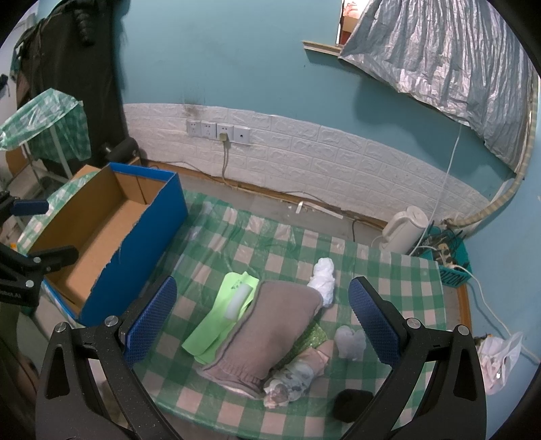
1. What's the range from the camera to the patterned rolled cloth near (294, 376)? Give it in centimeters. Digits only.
21.6
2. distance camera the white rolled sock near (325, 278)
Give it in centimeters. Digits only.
32.5
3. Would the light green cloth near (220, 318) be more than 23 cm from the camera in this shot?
Yes.
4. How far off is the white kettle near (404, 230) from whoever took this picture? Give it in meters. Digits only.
0.705
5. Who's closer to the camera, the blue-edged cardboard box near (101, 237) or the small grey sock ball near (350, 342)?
small grey sock ball
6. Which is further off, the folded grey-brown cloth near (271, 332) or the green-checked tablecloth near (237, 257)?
green-checked tablecloth
